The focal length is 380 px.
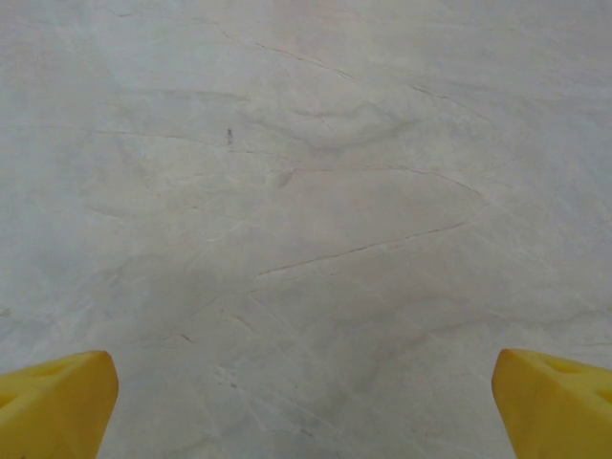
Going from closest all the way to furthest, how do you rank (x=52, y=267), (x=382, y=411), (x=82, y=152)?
(x=382, y=411)
(x=52, y=267)
(x=82, y=152)

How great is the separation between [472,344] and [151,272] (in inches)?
5.53

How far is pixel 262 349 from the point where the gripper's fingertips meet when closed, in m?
0.062

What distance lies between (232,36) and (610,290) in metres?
0.254

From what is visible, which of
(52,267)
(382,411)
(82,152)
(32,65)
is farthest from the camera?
(32,65)

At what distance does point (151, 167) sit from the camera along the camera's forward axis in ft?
0.636

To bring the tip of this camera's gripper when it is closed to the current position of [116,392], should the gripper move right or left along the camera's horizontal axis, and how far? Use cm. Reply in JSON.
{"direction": "left", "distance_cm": 4.8}

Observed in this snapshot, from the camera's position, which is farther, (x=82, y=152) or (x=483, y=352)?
(x=82, y=152)

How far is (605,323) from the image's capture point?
159 mm

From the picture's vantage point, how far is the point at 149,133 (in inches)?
8.08

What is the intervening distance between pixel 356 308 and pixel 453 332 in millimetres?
42

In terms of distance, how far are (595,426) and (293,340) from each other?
0.105m

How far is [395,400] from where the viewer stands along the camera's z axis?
14.3 cm

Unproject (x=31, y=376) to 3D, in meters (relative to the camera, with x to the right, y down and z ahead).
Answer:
(-0.055, 0.030, 0.076)

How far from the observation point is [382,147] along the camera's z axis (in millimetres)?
203

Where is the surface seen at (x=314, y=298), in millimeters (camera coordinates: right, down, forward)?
(6, 29, 162)

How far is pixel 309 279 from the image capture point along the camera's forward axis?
166 millimetres

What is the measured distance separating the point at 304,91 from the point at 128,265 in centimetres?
13.8

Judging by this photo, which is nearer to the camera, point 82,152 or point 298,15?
point 82,152

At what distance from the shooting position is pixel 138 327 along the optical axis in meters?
0.154

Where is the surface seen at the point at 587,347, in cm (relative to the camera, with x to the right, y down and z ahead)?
(11.9, 4.8, 15.4)

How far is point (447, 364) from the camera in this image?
0.150m

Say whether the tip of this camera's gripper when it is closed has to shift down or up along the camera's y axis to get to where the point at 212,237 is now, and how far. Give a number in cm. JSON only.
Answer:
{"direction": "up", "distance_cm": 3.2}

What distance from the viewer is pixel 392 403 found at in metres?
0.142

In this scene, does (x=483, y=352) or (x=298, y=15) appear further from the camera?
(x=298, y=15)

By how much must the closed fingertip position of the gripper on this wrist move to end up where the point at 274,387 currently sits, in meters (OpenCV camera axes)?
(-0.011, 0.025, 0.051)

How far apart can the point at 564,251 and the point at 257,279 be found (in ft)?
0.473
